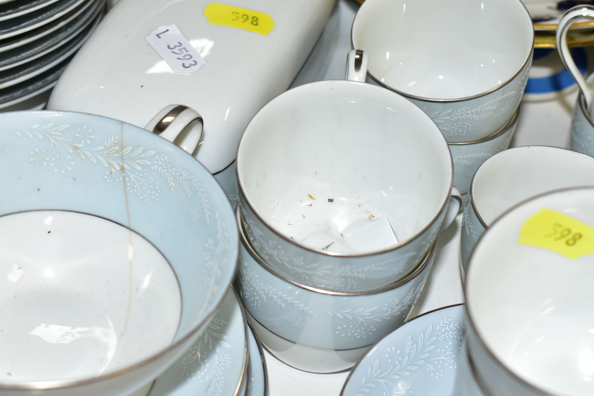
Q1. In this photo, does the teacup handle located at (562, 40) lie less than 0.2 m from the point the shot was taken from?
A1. No

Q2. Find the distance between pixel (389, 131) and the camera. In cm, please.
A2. Roughly 44.1 cm from the viewpoint.

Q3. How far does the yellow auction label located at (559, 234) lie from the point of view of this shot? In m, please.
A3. Approximately 0.365 m.

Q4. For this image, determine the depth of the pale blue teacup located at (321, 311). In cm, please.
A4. The camera is 38.4 cm from the pale blue teacup located at (321, 311).

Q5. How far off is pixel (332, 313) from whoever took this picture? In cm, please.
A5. About 38.4 cm.

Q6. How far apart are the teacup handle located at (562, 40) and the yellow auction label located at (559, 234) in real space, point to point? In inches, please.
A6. It's about 5.7 in.

